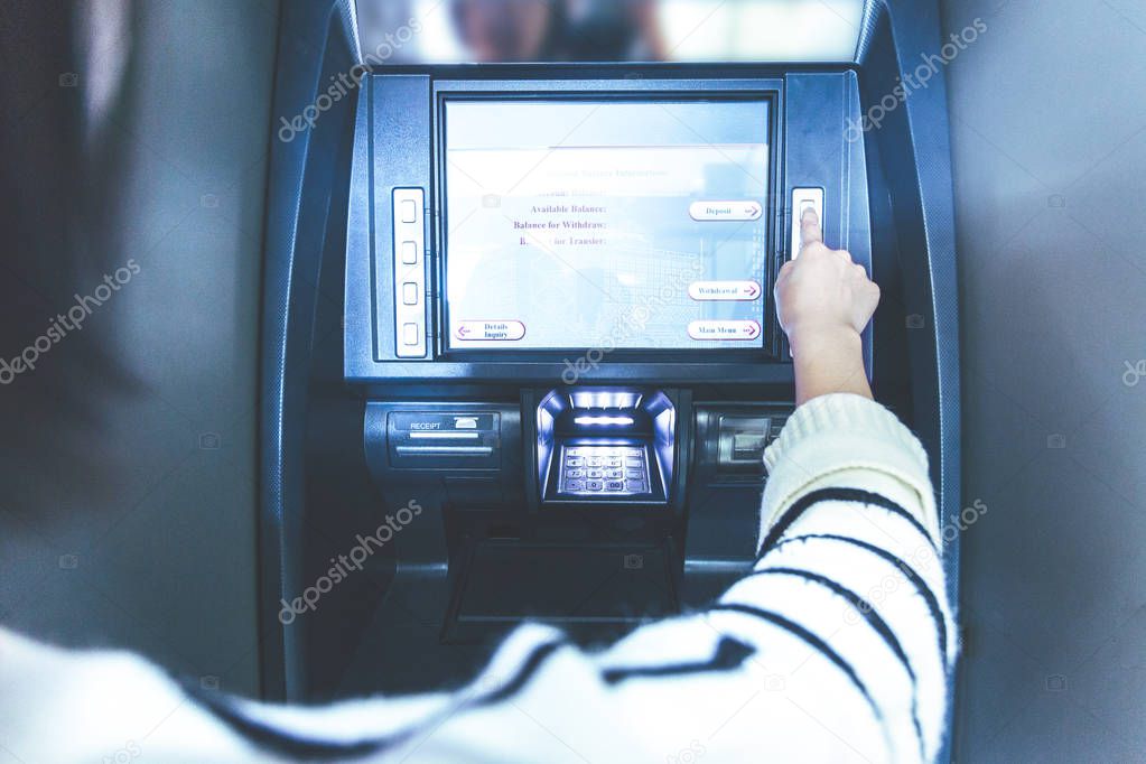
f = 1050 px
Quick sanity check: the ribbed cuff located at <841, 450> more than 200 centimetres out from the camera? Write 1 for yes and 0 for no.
0
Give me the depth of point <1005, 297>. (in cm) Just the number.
86
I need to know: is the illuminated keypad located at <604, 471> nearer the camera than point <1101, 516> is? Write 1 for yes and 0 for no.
0
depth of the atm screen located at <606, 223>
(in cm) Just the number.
101
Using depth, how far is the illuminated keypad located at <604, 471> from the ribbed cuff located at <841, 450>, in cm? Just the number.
39
